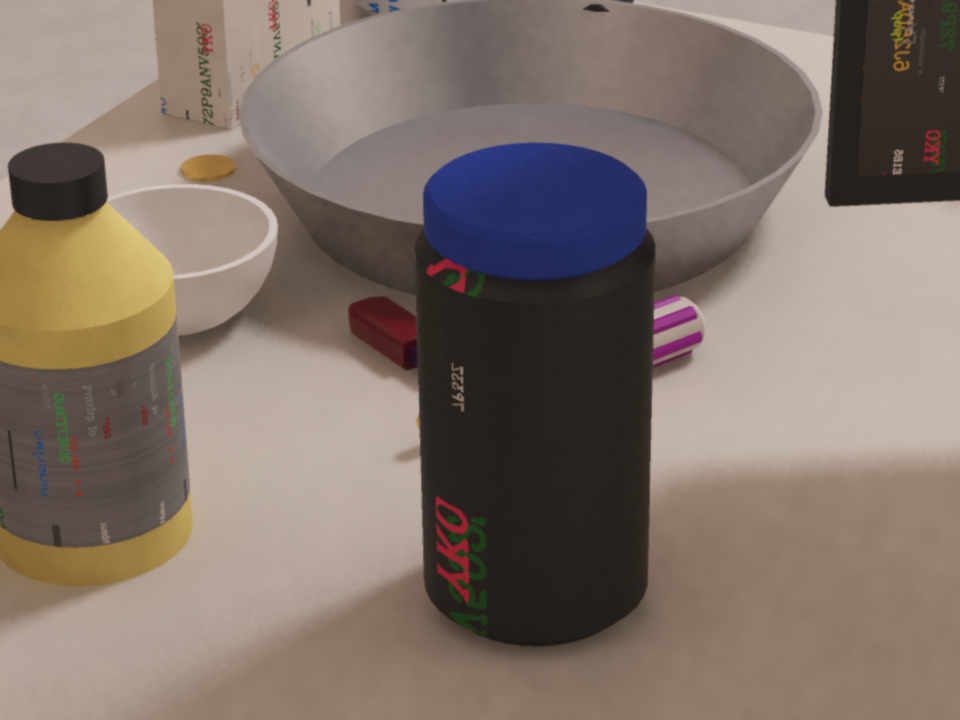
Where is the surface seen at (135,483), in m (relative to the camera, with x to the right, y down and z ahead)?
(-0.111, 0.040, 0.838)

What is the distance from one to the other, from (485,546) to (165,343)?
0.124 meters

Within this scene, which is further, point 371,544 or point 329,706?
point 371,544

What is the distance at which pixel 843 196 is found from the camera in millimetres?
893

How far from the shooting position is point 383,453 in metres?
0.920

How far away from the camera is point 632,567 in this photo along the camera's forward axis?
0.815 meters

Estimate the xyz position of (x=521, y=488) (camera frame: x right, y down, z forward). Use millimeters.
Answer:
(12, 39, 782)

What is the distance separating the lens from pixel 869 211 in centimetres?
108.4

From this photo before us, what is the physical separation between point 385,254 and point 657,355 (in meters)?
0.119

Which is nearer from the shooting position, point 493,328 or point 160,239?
point 493,328

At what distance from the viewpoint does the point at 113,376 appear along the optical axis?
816mm

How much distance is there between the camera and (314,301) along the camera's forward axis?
1.020m

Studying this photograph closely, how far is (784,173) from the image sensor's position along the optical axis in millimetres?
1017

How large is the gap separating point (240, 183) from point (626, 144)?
16.9 cm

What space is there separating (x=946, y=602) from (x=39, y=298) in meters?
0.303

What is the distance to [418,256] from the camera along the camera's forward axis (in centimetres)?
77.6

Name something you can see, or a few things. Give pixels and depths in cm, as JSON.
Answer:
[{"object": "jar", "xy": [535, 391], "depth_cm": 76.5}, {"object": "pan", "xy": [529, 86], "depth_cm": 117.5}]

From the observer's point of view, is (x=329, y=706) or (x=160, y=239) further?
(x=160, y=239)
